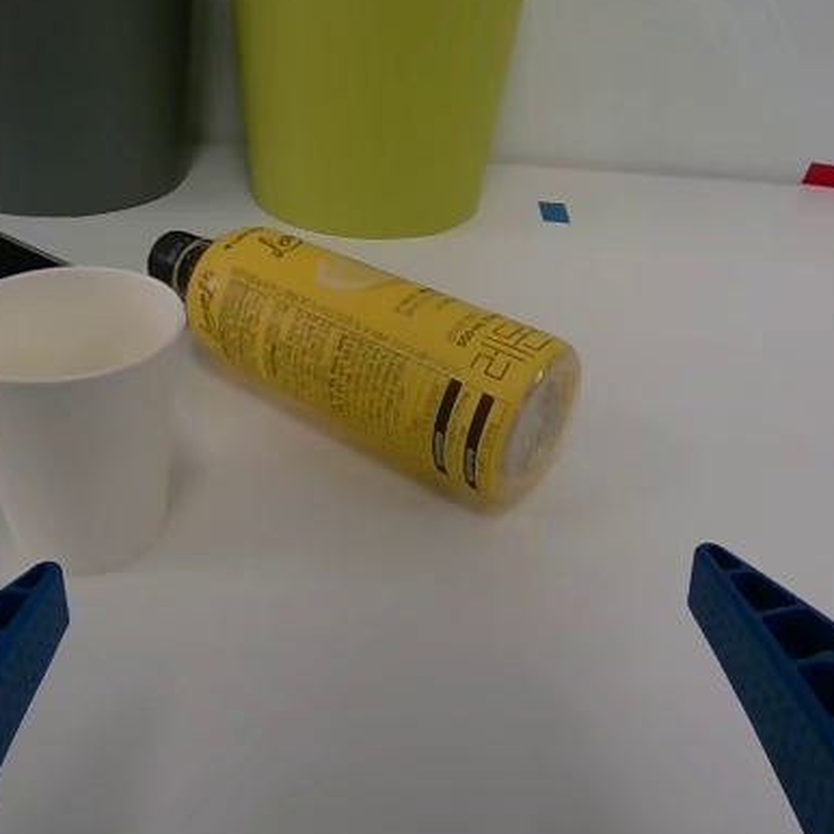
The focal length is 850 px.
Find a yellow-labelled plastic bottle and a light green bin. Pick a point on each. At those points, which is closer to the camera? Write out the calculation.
Yellow-labelled plastic bottle: pixel (463, 400), depth ~ 29.3 cm
Light green bin: pixel (377, 11), depth ~ 45.5 cm
Comparison: 29.3 < 45.5
Closer to the camera: yellow-labelled plastic bottle
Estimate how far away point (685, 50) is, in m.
0.64
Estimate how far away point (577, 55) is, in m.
0.65
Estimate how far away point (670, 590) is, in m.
0.29
